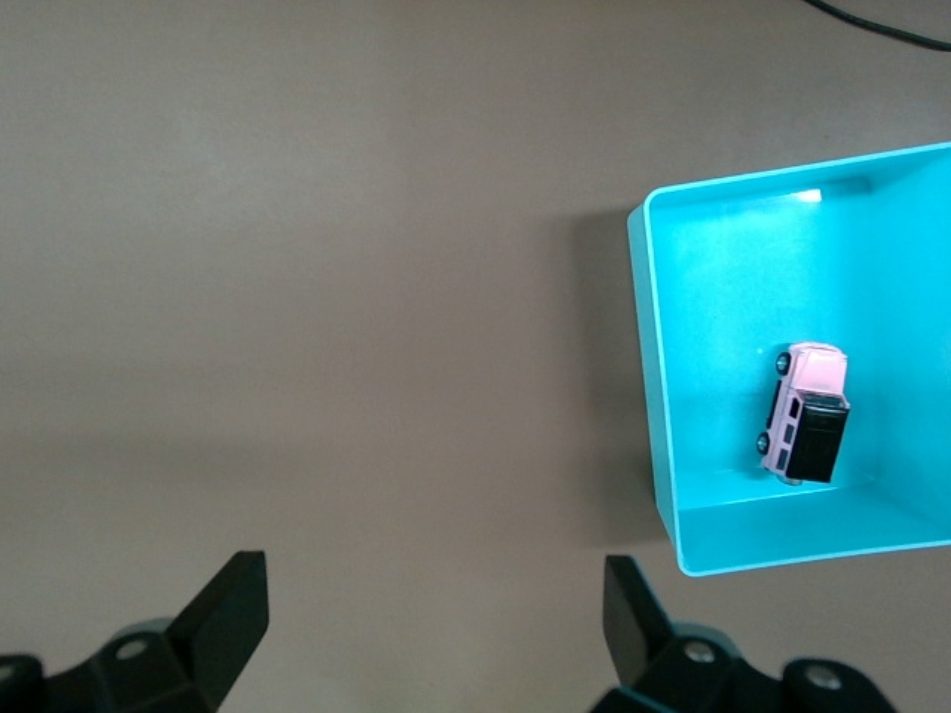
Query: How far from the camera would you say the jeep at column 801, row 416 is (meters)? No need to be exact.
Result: 0.51
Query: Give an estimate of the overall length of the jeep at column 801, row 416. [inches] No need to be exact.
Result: 5
